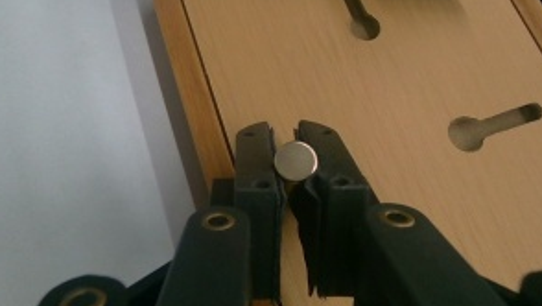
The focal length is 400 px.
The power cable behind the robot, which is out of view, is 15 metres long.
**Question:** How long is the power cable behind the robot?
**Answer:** The power cable is 15 metres long.

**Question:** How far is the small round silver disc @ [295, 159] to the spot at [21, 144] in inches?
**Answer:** roughly 2.6 in

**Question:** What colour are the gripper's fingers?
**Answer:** The gripper's fingers are black.

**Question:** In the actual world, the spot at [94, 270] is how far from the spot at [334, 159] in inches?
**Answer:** roughly 2.4 in

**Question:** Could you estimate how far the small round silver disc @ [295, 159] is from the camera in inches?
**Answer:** roughly 3.2 in

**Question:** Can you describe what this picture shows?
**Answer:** A black gripper holds a small round metallic object above a light wooden board with keyhole-shaped slots, next to a plain grey-white surface.

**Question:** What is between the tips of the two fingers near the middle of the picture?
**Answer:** A small round silver object

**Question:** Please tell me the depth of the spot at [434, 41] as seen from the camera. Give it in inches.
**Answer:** roughly 4.3 in

